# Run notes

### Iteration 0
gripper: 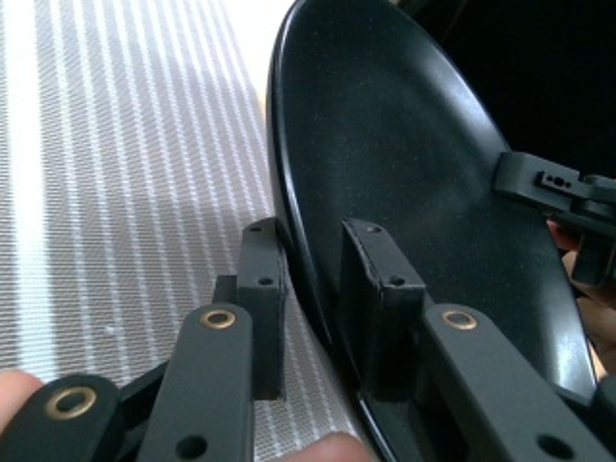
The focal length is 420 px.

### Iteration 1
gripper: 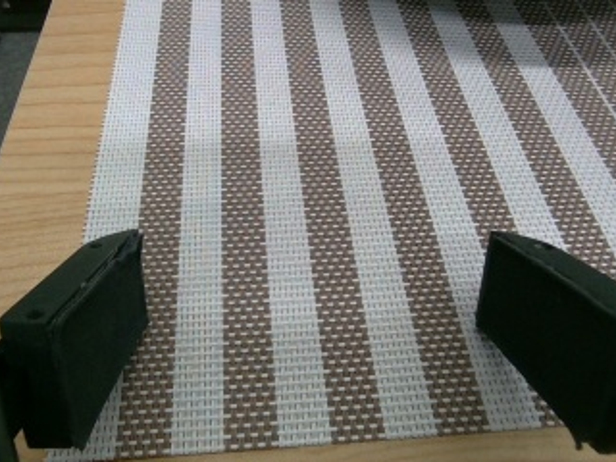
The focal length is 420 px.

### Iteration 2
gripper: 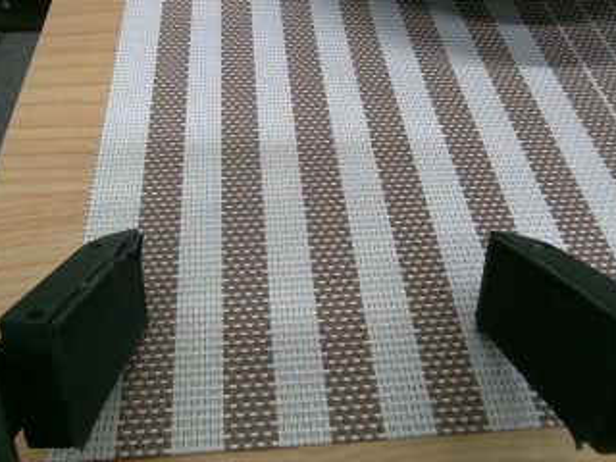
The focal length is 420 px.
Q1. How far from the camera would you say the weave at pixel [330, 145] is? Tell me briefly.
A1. That's 128 mm.

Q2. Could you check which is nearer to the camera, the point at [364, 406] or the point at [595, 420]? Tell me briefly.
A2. Going with the point at [595, 420].

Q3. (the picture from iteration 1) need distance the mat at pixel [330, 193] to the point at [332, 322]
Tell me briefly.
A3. Around 37 mm.

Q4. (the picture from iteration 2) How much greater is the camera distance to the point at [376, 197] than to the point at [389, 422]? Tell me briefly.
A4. The point at [376, 197] sits 29 mm further back.

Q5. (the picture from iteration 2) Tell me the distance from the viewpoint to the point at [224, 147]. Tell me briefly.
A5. I'd say 125 mm.

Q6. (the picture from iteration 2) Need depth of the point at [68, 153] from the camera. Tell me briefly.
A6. About 121 mm.

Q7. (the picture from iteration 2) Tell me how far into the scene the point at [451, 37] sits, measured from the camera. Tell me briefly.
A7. About 156 mm.

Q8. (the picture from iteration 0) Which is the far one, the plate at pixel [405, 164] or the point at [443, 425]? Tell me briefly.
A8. Farther: the plate at pixel [405, 164]

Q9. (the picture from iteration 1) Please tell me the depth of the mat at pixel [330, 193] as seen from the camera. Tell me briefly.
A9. Roughly 119 mm from the viewpoint.

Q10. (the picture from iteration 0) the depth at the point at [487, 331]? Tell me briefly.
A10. The camera is 69 mm from the point at [487, 331].

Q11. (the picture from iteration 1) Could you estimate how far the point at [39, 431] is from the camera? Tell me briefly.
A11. 61 mm or so.

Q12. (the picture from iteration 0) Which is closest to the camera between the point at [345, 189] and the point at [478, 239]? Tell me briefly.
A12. That's the point at [345, 189].

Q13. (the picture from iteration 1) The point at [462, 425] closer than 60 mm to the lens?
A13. no

